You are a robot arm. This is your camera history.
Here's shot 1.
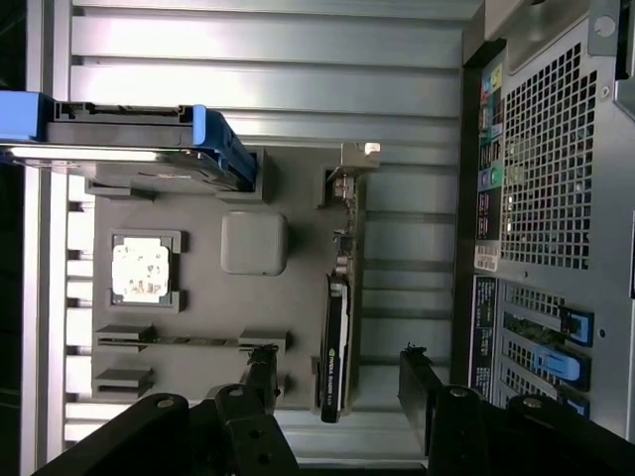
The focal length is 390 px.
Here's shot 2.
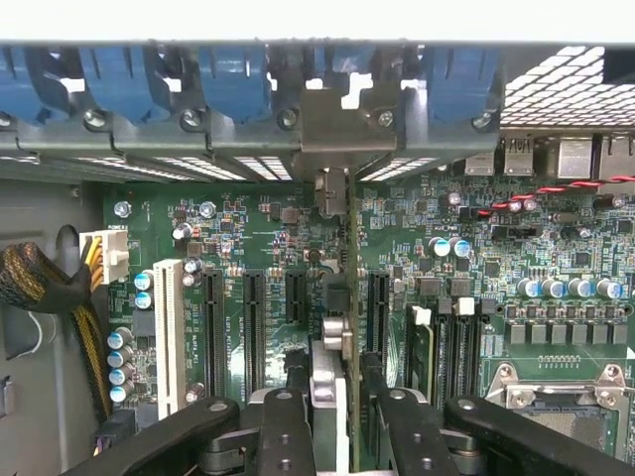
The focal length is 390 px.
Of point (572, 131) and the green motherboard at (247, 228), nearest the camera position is point (572, 131).
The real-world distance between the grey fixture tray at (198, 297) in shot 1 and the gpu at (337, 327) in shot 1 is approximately 5.2 inches.
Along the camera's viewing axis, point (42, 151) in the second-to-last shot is 6.6 inches out.
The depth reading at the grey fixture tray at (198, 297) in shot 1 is 12.4 inches.
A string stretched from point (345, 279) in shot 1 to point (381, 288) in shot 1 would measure 3.3 inches.
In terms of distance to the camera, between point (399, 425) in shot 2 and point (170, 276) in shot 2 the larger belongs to point (170, 276) in shot 2.
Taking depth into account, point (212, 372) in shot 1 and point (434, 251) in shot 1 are 8.1 inches apart.
